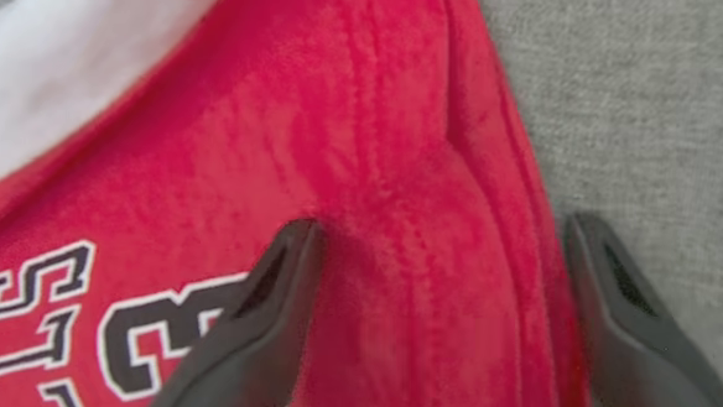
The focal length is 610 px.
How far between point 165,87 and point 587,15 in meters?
0.080

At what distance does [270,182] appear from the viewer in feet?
0.367

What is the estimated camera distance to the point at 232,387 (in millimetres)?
77

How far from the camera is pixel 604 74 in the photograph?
96 mm

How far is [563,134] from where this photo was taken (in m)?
0.098

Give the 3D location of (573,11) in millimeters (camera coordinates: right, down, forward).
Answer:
(36, -33, 99)

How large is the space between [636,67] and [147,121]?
0.295 feet

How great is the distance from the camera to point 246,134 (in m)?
0.114

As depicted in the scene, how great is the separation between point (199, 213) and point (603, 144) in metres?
0.071

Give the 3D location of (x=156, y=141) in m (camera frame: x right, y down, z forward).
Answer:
(-0.038, -0.012, 0.121)

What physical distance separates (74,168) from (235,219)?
38 millimetres

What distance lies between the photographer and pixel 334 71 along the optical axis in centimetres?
10.7

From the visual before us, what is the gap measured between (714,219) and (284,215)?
0.230ft

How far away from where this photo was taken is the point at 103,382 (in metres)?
0.114

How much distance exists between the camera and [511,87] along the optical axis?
101 millimetres

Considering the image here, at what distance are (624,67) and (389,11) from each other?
41 millimetres

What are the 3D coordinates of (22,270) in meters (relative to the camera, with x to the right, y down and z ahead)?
(-0.064, 0.012, 0.127)

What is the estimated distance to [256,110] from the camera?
114 mm
